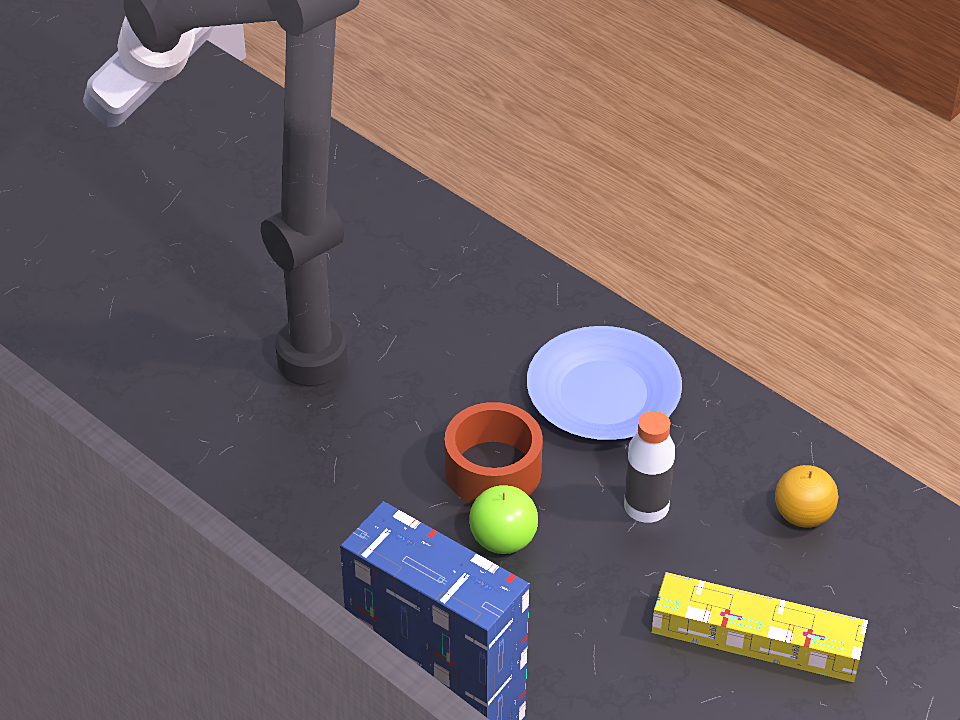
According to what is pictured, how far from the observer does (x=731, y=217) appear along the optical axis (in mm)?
3292

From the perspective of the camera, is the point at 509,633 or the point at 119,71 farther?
the point at 119,71

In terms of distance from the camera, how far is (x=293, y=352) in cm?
216.6

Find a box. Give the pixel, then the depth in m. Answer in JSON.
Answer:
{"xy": [441, 608], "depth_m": 1.725}

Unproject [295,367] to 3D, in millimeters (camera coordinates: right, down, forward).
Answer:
(-189, 8, 2162)

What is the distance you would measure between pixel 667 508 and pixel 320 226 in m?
0.436

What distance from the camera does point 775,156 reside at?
3.392m

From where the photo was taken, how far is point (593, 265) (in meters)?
3.216

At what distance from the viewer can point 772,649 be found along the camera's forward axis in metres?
1.929

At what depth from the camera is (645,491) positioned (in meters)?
2.024

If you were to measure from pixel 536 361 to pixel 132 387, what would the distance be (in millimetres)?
419

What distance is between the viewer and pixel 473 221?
7.726ft

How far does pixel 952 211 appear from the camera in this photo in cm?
330.3

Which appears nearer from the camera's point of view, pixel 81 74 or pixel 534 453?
pixel 534 453

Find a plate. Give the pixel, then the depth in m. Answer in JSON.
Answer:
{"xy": [602, 381], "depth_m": 2.182}

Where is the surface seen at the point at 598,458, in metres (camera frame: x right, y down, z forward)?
(0.119, 0.099, 2.115)

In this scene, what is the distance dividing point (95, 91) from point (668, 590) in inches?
29.28

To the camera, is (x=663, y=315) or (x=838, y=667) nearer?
(x=838, y=667)

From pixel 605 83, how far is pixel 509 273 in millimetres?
1287
